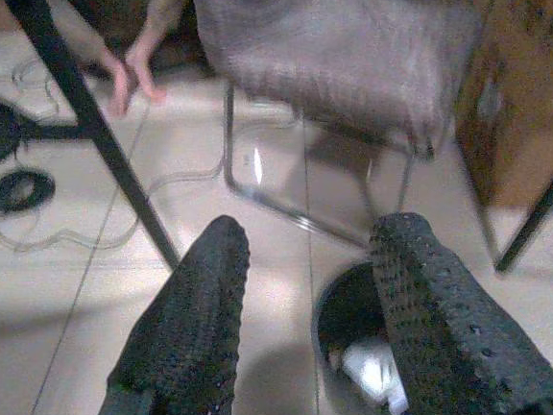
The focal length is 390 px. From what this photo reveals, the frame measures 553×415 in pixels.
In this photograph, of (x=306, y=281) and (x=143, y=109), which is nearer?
(x=306, y=281)

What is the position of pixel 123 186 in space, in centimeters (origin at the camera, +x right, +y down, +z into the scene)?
(-23.1, -3.1, 58.6)

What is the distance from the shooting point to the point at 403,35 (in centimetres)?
66.3

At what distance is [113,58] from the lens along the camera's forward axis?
1.218m

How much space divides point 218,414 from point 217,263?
1.03 inches

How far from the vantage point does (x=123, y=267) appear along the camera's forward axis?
89.5cm

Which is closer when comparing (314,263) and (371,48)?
(371,48)

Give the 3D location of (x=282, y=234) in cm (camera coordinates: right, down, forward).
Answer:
(1.5, 6.5, 91.6)

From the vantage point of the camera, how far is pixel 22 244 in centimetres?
95.3

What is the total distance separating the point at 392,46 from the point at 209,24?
315 mm

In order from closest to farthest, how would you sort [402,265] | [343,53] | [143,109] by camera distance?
[402,265] < [343,53] < [143,109]

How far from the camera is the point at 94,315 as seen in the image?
2.728ft

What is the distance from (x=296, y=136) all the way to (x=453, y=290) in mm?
1062

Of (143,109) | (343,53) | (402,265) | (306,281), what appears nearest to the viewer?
(402,265)

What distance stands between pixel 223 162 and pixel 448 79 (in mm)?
624

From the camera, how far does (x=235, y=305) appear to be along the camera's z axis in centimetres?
7.7

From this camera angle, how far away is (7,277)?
0.901 m

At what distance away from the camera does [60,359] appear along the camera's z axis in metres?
0.779

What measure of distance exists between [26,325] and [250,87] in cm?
68.8

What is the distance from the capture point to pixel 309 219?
936mm

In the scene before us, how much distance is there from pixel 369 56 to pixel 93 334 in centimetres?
75.9

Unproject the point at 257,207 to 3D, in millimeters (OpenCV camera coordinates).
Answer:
(-47, -1, 970)

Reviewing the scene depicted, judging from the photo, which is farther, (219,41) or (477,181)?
(477,181)
